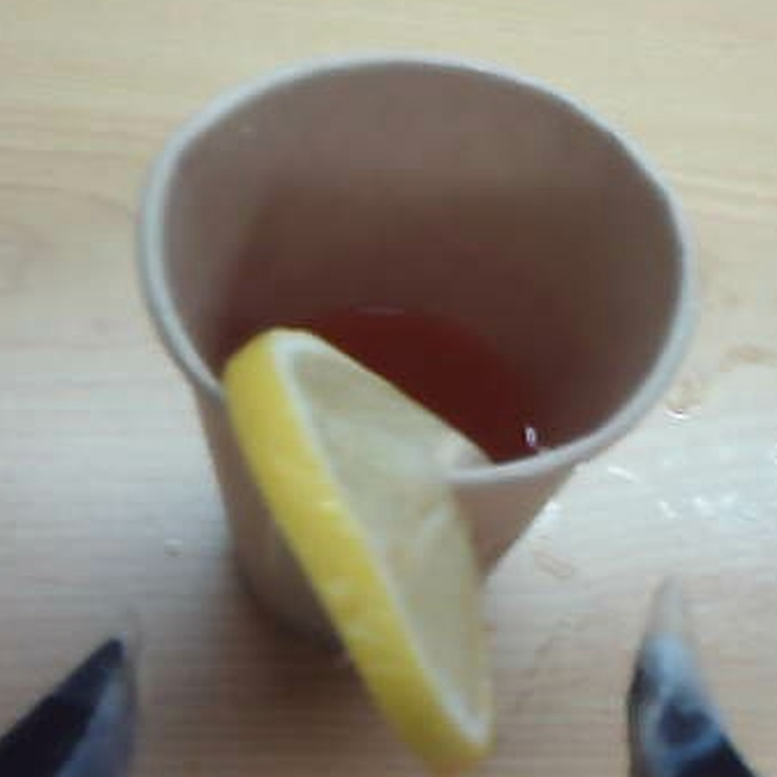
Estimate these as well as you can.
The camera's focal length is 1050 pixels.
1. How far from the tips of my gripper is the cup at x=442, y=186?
Approximately 99mm.
